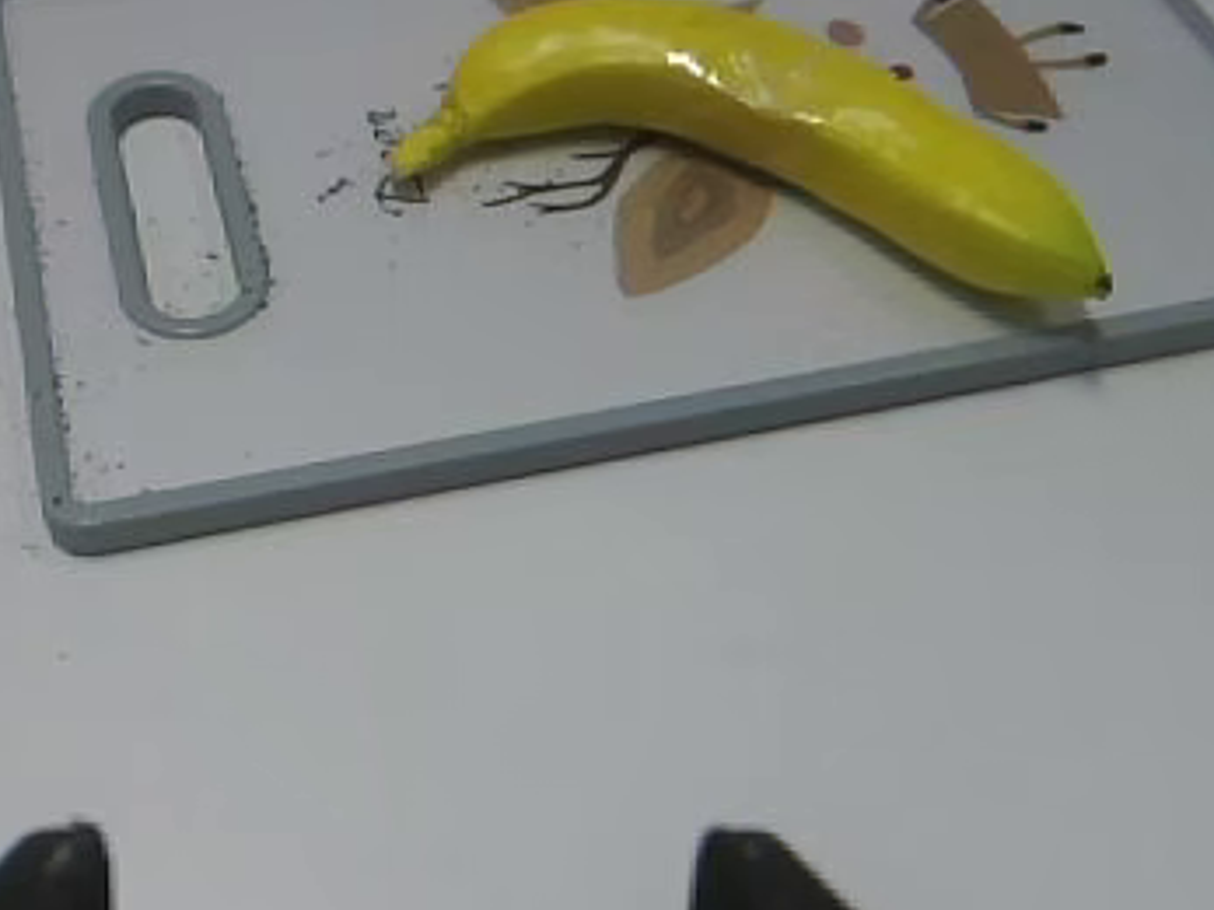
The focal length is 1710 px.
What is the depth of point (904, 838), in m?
0.348
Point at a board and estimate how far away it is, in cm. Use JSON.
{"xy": [288, 414], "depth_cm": 41.7}
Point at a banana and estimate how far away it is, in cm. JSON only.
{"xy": [781, 106], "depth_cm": 43.9}
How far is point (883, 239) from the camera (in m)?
0.446
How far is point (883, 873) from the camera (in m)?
0.344
